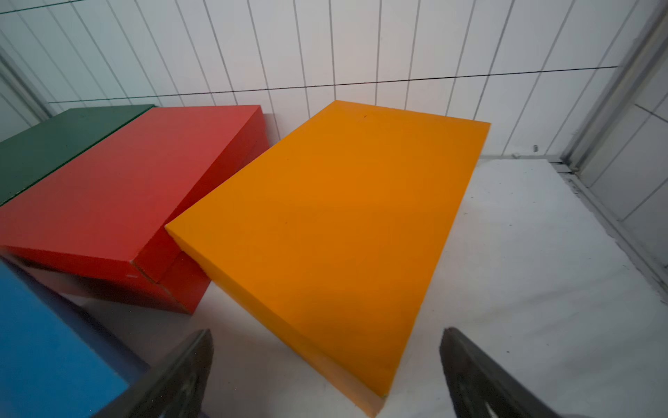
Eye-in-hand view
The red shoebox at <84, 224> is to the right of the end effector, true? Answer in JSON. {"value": false}
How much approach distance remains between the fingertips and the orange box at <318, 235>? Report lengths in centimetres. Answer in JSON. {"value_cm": 12.0}
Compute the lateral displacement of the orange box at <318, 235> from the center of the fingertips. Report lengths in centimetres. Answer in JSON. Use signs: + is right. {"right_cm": -0.9}
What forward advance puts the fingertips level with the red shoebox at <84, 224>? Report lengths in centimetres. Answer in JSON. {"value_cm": 16.3}
